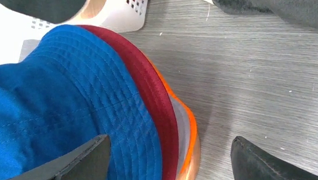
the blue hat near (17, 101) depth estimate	16.8 cm
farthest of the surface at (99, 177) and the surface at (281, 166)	The surface at (99, 177)
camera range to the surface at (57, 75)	19.8 cm
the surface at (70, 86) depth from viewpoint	19.5 cm
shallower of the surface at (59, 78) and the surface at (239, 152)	The surface at (239, 152)
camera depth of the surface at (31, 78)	18.7 cm
